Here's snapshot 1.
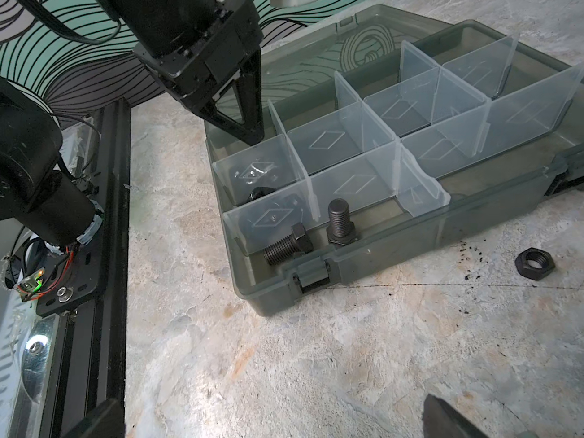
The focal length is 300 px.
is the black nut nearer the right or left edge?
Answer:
Right
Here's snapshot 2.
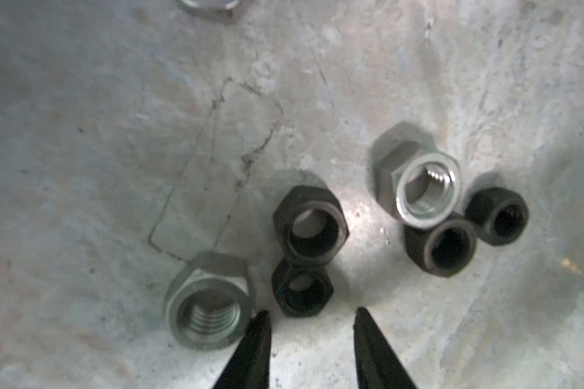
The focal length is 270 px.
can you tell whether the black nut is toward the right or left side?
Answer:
Right
